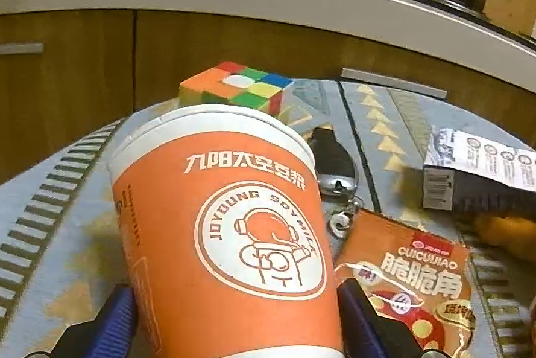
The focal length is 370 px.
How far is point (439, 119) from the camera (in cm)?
34.4
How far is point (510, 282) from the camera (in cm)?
18.8
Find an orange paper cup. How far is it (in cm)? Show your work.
Location: (216, 191)
Edge pixels: (132, 285), (329, 250)
Size in the image = √((329 − 132)² + (285 − 250)²) = 200 px
Physical size ≈ 6.3 cm
Distance = focal length × physical size / size in the image = 370 × 6.3 / 200 = 11.7 cm
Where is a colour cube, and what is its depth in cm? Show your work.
Location: (230, 83)
Edge pixels: (183, 81), (286, 92)
Size in the image = √((286 − 183)² + (92 − 81)²) = 104 px
Physical size ≈ 6.4 cm
Distance = focal length × physical size / size in the image = 370 × 6.4 / 104 = 22.8 cm
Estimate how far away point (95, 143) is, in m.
0.257
